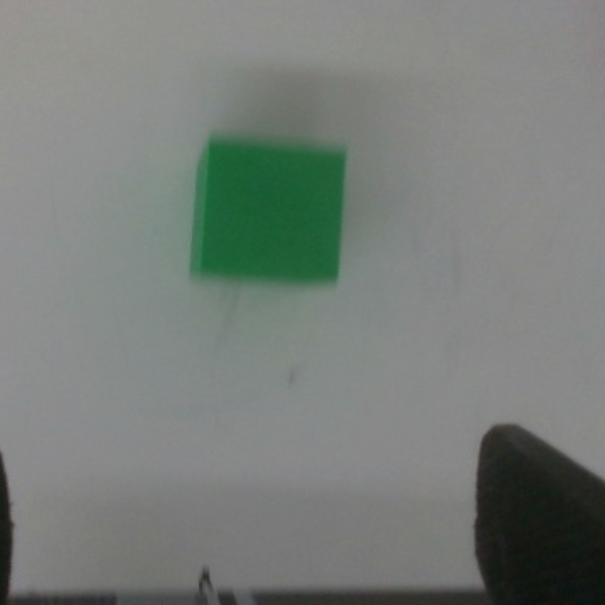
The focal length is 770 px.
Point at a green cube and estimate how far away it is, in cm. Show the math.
Location: (269, 209)
Opposite edges: (194, 206), (342, 217)
Size in pixels = √((342 − 194)² + (217 − 206)²) = 148 px
Real size ≈ 5.2 cm
Depth = focal length × real size ÷ size in pixels = 770 × 5.2 ÷ 148 = 27.1 cm
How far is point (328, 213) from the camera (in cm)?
26.9
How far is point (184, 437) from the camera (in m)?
0.315
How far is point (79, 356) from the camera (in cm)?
31.1
